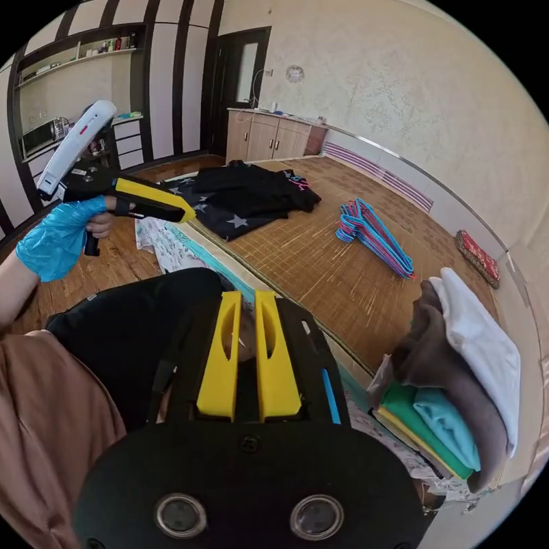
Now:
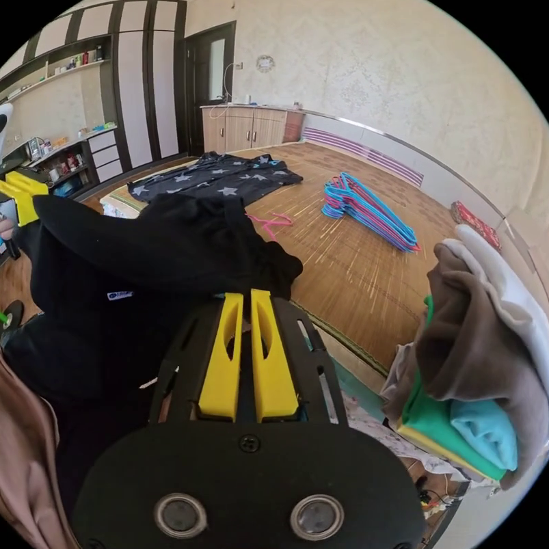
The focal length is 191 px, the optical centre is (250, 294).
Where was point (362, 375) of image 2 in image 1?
[354, 373]
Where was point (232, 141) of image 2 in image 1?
[255, 146]
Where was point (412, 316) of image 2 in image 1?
[400, 332]
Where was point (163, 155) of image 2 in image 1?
[185, 150]
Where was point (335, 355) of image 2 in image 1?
[335, 355]
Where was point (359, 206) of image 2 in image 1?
[368, 233]
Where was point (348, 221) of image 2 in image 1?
[357, 246]
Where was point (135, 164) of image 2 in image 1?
[156, 156]
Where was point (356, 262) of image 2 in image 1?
[359, 283]
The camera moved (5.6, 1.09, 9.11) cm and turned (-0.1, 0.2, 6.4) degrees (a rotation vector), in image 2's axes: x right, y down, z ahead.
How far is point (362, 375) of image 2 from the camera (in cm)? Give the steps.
Same point in image 1: (354, 373)
Lens distortion: too large to triangulate
Estimated depth ≈ 26.6 cm
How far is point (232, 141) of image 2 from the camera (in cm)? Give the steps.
Same point in image 1: (255, 146)
Lens distortion: too large to triangulate
Estimated depth ≈ 170.7 cm
